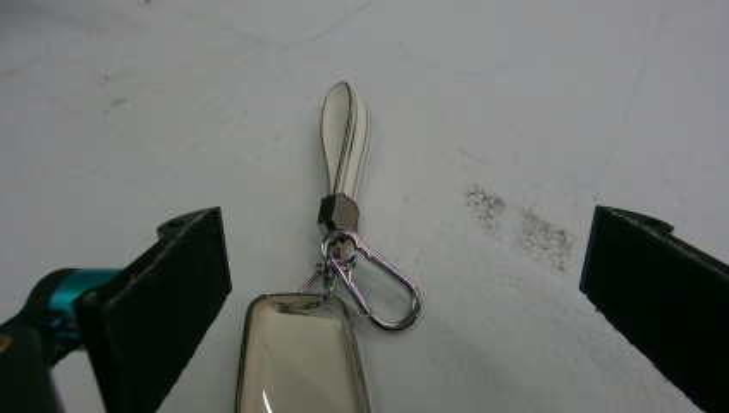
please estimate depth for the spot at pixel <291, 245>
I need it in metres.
Maybe 0.161 metres.

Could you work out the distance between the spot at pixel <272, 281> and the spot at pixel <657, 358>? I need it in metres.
They're about 0.122 metres apart.

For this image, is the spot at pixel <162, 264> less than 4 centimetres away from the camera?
No

